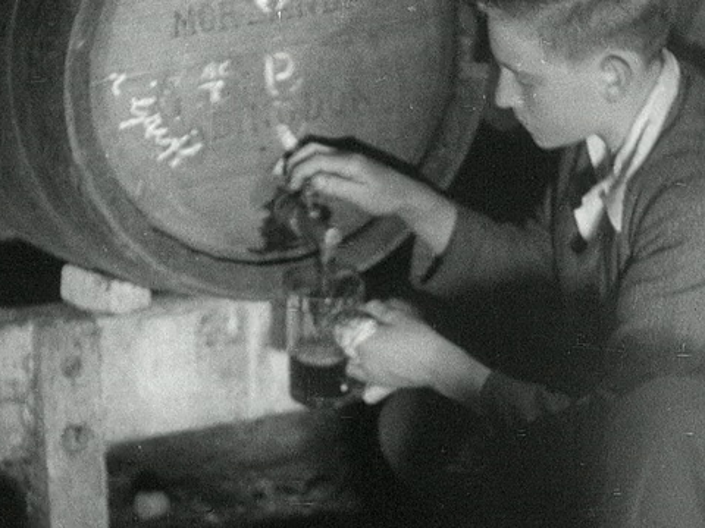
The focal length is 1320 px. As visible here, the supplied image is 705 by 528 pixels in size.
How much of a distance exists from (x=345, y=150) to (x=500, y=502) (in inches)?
28.8

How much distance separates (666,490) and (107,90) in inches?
43.8

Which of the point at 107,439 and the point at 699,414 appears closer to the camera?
the point at 699,414

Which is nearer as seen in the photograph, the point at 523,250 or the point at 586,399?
the point at 586,399

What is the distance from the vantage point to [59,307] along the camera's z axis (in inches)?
101

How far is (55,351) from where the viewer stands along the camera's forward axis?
8.20 ft

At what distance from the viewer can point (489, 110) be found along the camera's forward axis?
3553 millimetres

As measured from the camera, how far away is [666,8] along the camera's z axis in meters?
2.39

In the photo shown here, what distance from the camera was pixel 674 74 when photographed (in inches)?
95.6

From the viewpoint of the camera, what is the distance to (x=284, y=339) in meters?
2.64

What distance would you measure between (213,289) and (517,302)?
75 cm

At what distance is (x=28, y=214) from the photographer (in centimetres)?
242

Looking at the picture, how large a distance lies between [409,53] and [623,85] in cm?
43

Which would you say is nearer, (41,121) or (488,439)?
(41,121)

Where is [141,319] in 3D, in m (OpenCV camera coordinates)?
(-0.41, 0.11, 2.56)

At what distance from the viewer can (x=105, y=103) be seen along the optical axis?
2202mm

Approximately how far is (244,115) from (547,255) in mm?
801

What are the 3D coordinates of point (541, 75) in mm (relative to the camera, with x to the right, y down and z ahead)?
(341, -341, 2385)

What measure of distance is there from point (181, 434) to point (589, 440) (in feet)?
5.45

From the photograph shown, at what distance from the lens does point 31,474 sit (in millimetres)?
2581

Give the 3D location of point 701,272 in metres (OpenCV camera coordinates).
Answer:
(0.58, 0.01, 2.18)
